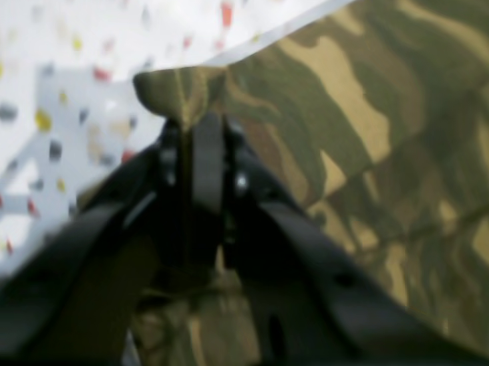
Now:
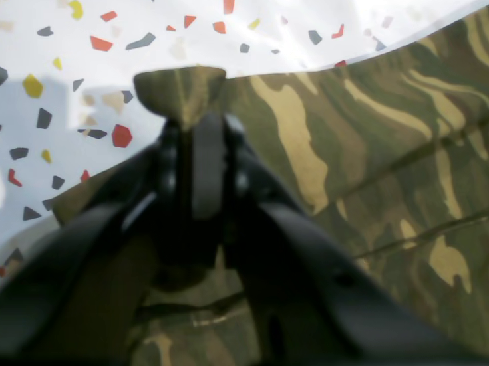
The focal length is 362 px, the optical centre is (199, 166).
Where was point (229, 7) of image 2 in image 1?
[228, 22]
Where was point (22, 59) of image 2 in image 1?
[31, 98]
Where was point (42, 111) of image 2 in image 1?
[54, 146]
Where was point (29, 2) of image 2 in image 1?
[33, 42]
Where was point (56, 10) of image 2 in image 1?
[59, 46]
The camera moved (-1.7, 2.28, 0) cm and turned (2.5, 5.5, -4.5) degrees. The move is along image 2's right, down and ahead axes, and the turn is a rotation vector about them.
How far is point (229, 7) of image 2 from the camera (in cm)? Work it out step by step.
Match in image 1: (228, 22)
Lens distortion: small
Corrected for the turn = (228, 22) rotated by (-2.5, -5.5, 4.5) degrees = (203, 42)
Parallax in y = 42 - 7 = 35 px
Pixels from centre = 42 - 166 = -124 px
Depth = (focal length · move down - pixels from centre · move ahead) / parallax = (362 · 2.28 - (-124) · 0) / 35 = (825.36 - 0) / 35 = 825.36 / 35 = 23.6 cm
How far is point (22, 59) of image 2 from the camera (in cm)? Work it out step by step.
Match in image 1: (31, 98)
Lens distortion: small
Corrected for the turn = (31, 98) rotated by (-2.5, -5.5, 4.5) degrees = (-6, 96)
Parallax in y = 96 - 59 = 37 px
Pixels from centre = 96 - 166 = -70 px
Depth = (focal length · move down - pixels from centre · move ahead) / parallax = (362 · 2.28 - (-70) · 0) / 37 = (825.36 - 0) / 37 = 825.36 / 37 = 22.3 cm
